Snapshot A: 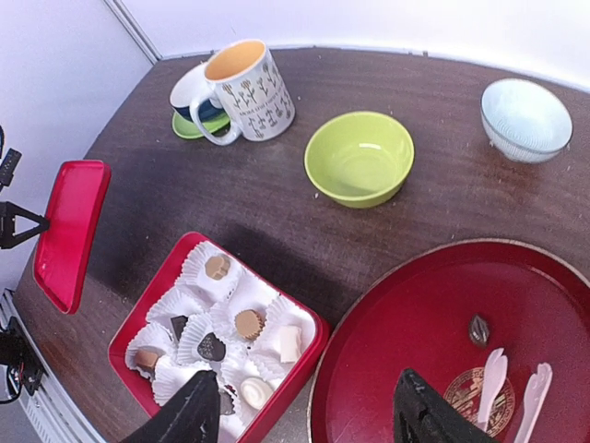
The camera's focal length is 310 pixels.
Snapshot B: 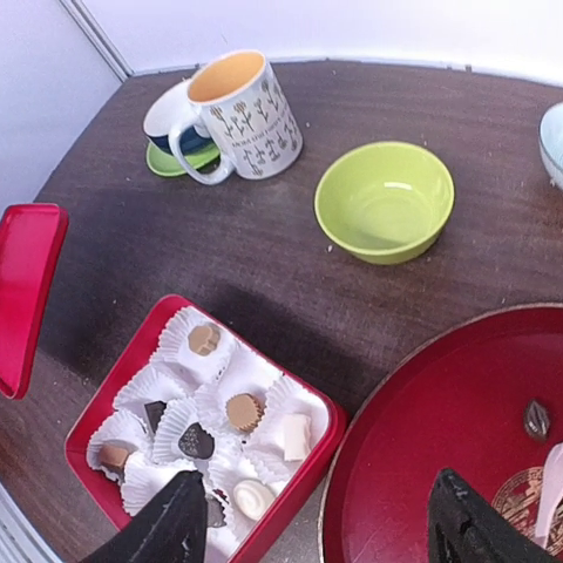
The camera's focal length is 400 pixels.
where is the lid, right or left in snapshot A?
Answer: left
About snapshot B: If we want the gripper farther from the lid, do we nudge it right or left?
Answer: right
